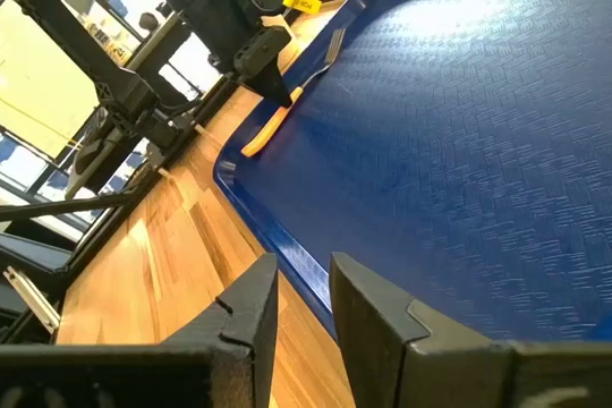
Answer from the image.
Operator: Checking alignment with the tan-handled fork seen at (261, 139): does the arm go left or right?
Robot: left
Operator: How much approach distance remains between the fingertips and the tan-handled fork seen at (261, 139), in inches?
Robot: about 14.2 inches
